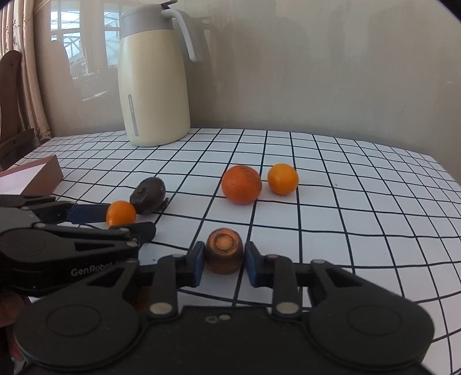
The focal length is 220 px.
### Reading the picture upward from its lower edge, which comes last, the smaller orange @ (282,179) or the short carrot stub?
The smaller orange

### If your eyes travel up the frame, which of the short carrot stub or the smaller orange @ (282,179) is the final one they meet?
The smaller orange

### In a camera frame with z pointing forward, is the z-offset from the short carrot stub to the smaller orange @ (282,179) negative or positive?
Positive

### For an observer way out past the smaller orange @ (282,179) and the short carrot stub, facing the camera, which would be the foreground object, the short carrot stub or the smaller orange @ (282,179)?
The smaller orange

